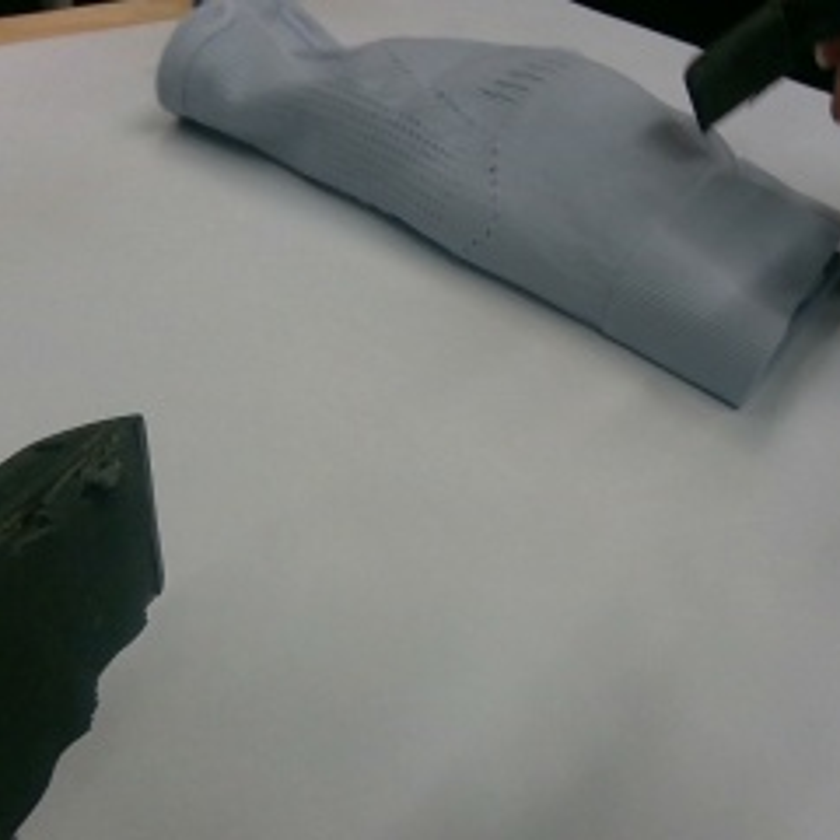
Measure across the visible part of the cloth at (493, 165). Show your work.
Actual size ≈ 9.0 cm
Edges: (448, 254), (554, 49)
Apparent size = √((554 − 448)² + (254 − 49)²) = 231 px
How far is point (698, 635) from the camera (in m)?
0.183
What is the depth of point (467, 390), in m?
0.237
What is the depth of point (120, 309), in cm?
24.1
